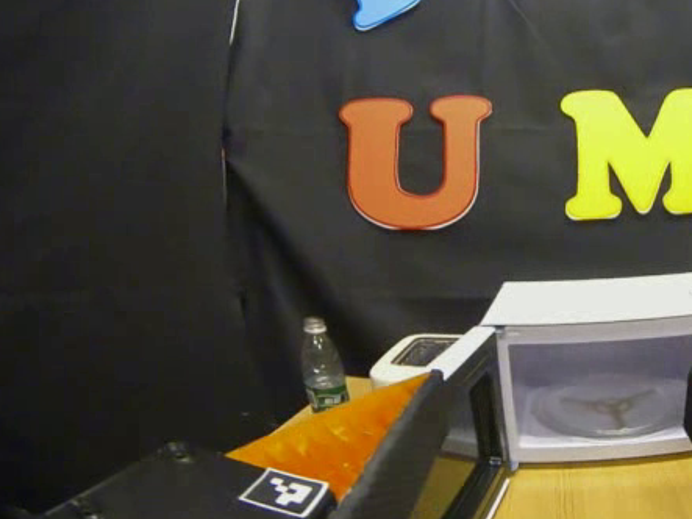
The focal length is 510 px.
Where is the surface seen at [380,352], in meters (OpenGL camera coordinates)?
(0.058, -0.213, -1.017)

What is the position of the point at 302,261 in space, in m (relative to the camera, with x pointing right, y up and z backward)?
(-0.091, -0.008, -1.032)

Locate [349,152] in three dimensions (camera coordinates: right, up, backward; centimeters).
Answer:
(0.2, 23.9, -99.7)

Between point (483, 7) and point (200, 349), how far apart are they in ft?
3.283

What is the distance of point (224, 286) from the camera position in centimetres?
105.0

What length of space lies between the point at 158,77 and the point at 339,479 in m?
0.979

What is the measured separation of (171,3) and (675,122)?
108.0 centimetres

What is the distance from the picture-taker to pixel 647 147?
794 millimetres

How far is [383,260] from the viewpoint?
99.3 centimetres

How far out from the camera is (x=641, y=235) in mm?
816

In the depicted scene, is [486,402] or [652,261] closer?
[486,402]

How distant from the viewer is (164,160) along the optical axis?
93.3 centimetres

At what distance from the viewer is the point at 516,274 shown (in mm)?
910

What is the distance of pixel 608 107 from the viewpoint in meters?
0.817

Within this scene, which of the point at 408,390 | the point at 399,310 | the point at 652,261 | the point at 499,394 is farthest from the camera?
the point at 399,310

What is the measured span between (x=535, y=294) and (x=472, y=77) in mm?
547

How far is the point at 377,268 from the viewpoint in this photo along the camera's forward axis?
0.998m

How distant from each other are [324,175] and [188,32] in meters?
0.453

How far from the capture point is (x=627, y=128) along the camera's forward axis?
2.645ft

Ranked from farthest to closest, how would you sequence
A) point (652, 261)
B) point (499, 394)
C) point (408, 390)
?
1. point (652, 261)
2. point (499, 394)
3. point (408, 390)

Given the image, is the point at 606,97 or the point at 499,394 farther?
the point at 606,97

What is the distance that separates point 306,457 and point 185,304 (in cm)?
92.9
